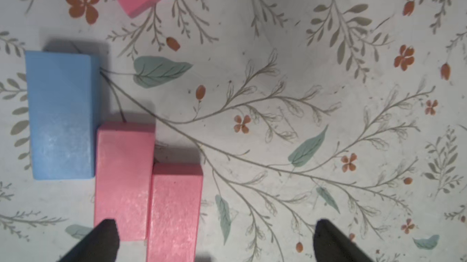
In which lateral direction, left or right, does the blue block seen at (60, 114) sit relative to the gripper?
The answer is left.
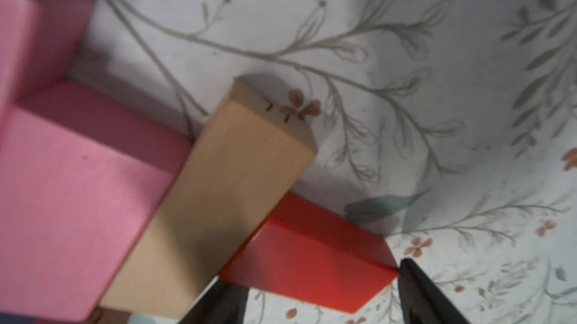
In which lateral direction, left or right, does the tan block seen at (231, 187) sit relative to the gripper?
The answer is left.
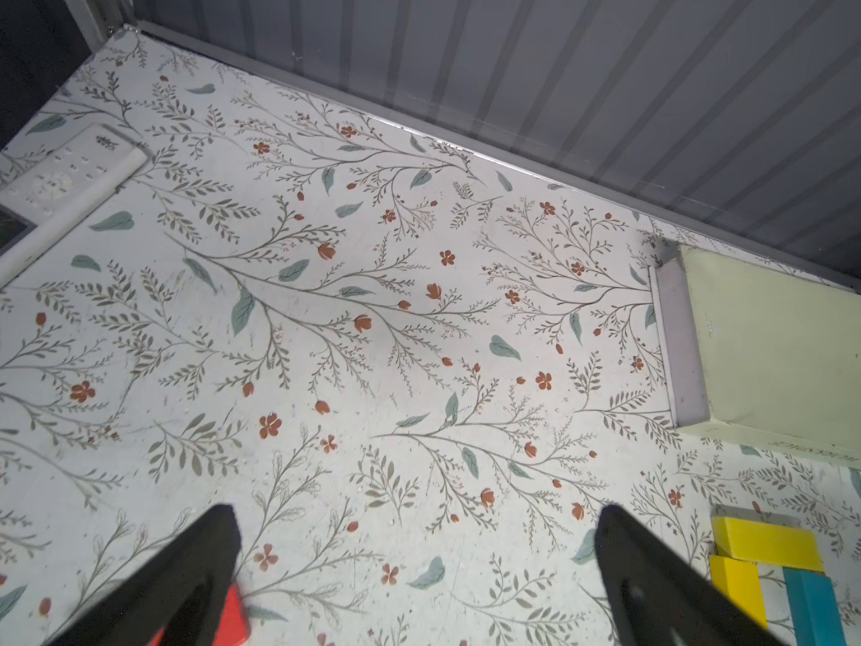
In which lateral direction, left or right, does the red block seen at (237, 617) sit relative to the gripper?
The answer is left.
